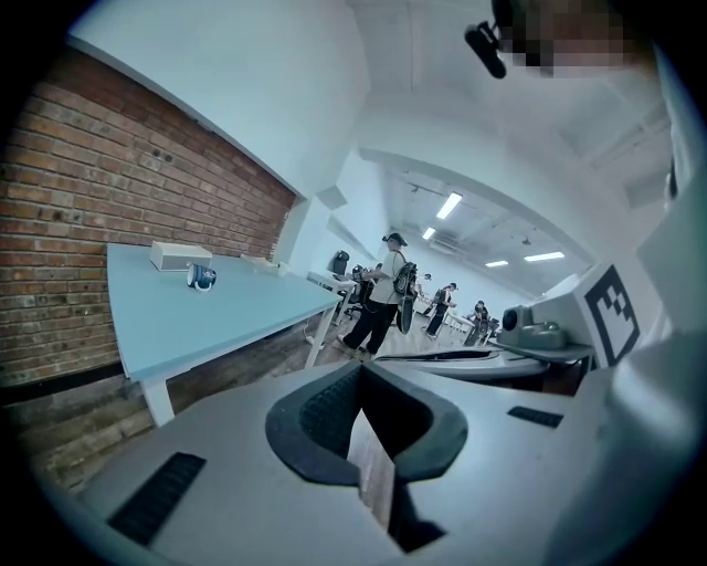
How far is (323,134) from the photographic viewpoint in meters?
1.111

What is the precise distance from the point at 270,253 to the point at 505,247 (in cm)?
539.8

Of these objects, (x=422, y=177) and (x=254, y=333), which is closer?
(x=254, y=333)

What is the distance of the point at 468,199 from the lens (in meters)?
2.782

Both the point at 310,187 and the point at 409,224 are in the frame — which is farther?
the point at 409,224

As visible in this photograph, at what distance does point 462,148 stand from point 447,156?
0.181 meters

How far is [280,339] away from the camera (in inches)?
61.79

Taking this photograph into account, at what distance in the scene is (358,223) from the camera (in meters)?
2.805

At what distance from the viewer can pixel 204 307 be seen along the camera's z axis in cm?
39.2

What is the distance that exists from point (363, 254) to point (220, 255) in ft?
12.352

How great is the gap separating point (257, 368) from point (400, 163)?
2168 mm

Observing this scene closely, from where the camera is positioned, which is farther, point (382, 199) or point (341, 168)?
point (382, 199)

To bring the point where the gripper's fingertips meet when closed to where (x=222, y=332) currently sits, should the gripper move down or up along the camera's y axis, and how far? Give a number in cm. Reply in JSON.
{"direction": "down", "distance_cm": 7.7}

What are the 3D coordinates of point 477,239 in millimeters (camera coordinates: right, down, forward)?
(3500, -1203, 4100)

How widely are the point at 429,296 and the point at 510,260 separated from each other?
284.6 cm

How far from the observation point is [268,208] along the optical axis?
1.181m

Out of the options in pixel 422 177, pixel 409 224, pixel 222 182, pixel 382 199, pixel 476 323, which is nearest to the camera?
pixel 222 182

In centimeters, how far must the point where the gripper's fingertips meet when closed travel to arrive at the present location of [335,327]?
240.6

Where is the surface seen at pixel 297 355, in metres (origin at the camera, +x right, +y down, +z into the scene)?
(-0.557, 0.713, 1.472)

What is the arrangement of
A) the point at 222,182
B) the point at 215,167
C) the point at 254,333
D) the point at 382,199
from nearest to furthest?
the point at 254,333, the point at 215,167, the point at 222,182, the point at 382,199

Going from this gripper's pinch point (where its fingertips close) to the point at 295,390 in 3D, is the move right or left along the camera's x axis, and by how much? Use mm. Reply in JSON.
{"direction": "left", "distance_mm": 37}

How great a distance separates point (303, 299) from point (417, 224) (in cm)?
499.8

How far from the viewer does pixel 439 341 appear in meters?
3.685

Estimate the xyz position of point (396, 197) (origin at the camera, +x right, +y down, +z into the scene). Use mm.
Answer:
(1025, -2146, 3941)

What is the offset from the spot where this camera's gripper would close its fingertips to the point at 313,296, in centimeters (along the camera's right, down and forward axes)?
(-26.1, 4.0, 85.8)

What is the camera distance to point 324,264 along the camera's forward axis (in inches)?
102.09

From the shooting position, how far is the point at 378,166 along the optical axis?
2.630 metres
